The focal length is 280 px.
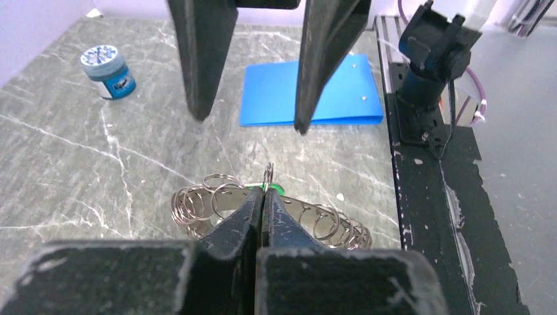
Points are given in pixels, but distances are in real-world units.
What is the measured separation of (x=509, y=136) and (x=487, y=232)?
183 mm

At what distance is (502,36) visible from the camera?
0.595 m

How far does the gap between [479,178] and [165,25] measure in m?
0.689

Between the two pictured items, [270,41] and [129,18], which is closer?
[270,41]

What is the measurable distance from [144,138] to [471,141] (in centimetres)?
50.2

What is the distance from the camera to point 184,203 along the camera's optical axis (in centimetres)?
35.8

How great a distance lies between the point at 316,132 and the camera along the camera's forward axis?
1.461 ft

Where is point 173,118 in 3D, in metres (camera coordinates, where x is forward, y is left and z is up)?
(0.471, 0.173, 0.068)

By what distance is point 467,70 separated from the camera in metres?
0.518

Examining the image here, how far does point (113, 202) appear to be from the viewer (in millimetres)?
378

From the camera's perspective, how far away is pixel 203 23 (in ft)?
0.418

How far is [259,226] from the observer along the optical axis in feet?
0.330

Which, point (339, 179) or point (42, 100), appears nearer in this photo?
point (339, 179)

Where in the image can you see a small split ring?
(267, 173)

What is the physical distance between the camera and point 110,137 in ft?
1.472

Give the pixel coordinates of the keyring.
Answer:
[197, 204]

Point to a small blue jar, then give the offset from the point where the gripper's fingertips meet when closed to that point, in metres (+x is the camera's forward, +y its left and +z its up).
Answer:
[109,71], offset (0.315, 0.272, 0.162)

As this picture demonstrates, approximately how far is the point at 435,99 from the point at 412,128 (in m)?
0.061

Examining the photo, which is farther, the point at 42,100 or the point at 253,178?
the point at 42,100

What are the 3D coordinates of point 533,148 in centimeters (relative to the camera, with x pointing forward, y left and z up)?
(41.3, -37.7, 1.6)
